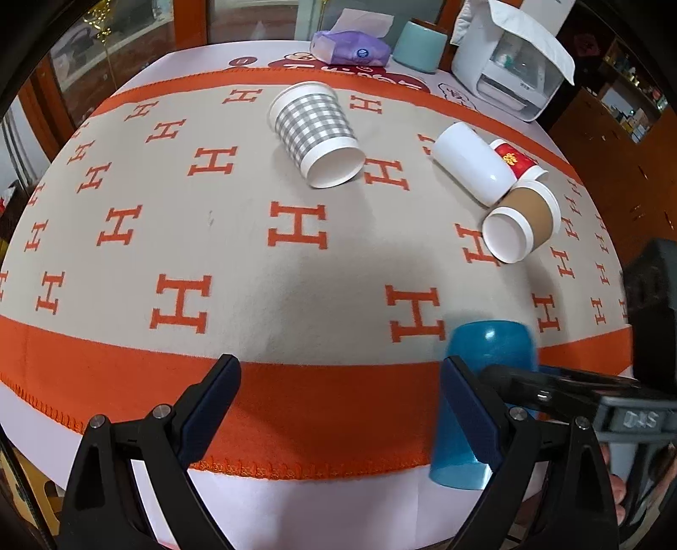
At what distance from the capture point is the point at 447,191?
0.251m

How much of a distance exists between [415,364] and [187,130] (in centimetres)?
33.8

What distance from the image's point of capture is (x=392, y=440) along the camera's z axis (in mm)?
150

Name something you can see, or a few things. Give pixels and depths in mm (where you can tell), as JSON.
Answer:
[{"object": "red cup", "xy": [518, 161], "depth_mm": 226}, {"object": "tissue pack", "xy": [351, 47]}, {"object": "H-patterned cloth", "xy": [254, 262], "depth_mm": 182}, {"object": "grey checked paper cup", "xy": [320, 136], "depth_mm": 175}, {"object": "white cup", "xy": [470, 163], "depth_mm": 224}, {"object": "blue cup", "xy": [492, 344], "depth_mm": 129}]

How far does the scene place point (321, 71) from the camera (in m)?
0.332

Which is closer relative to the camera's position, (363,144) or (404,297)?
(404,297)

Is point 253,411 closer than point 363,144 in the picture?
Yes

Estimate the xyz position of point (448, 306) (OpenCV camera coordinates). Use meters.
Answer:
(0.090, 0.015, 0.196)

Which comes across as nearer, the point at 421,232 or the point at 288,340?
the point at 288,340

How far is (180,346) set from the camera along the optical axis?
0.491ft

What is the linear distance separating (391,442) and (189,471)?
137 mm

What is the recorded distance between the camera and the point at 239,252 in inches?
7.20

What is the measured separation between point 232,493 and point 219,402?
0.097 meters

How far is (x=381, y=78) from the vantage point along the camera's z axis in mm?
360

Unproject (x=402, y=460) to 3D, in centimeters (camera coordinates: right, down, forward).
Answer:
(4.4, 11.8, 14.5)

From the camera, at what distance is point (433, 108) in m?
0.339

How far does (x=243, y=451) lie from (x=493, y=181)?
1.044 feet

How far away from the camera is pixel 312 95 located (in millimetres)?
177
